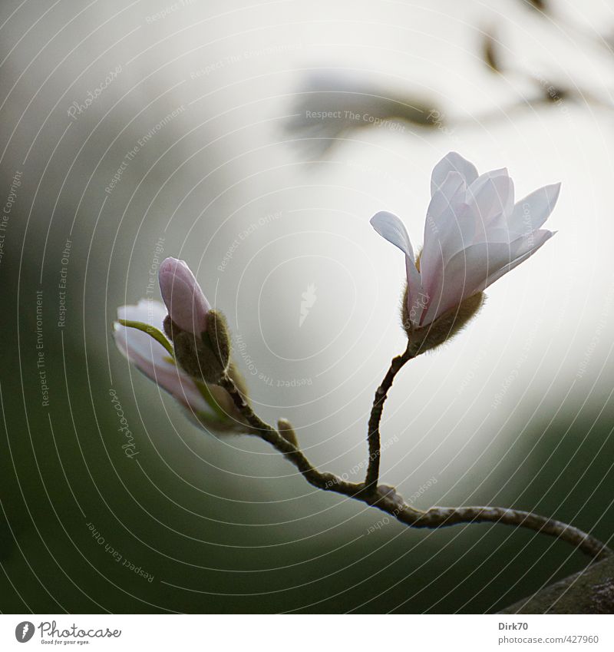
- the hairy stem at <395, 498> distance from lens (cm): 31.2
- closer to viewer the pink-tinged petal at <155, 355> vs the surface at <64, 173>: pink-tinged petal at <155, 355>
- nearer the camera, the fuzzy bud sheath at <439, 324> or the surface at <166, 193>: fuzzy bud sheath at <439, 324>
- the white magnolia flower at <466, 236>/the surface at <452, 463> farther from lens: surface at <452, 463>
